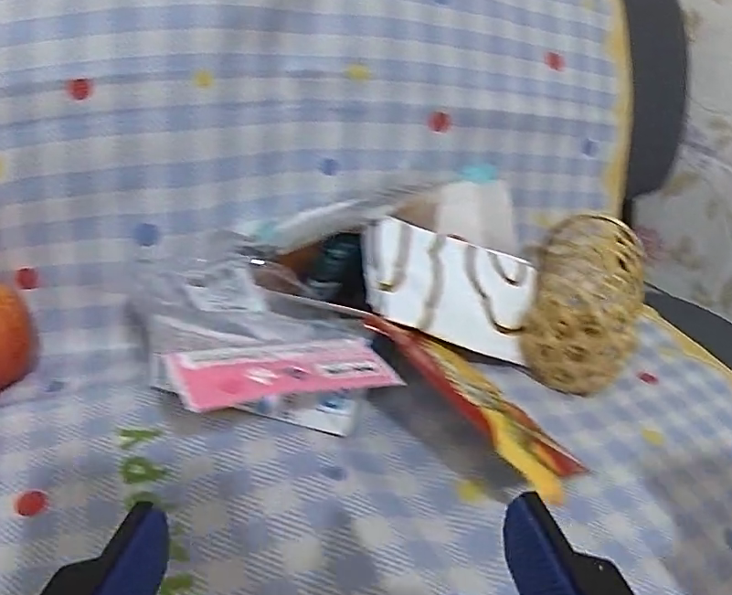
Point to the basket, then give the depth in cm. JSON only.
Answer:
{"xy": [585, 300], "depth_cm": 31.3}

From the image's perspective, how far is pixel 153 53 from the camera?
11.16 inches

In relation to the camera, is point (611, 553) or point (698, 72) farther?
point (698, 72)

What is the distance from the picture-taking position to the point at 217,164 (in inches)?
12.98

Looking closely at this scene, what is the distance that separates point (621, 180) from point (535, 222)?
114mm

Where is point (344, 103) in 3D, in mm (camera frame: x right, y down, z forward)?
(-13, -131, 363)

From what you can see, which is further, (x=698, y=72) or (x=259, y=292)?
(x=698, y=72)

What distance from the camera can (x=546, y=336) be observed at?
12.74 inches

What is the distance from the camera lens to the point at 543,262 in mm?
387

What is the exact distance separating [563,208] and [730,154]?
0.278 meters

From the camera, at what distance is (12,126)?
0.262 m

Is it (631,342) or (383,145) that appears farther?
(383,145)

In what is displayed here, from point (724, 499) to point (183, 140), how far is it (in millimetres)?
378

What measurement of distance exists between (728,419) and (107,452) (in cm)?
39.7

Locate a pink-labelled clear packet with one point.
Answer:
[279, 373]

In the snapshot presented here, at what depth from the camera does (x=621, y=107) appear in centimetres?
46.6

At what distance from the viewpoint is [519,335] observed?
0.345 meters

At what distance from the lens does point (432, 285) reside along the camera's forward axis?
32.2 centimetres

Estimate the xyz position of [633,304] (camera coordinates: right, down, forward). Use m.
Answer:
(0.164, 0.001, 0.318)
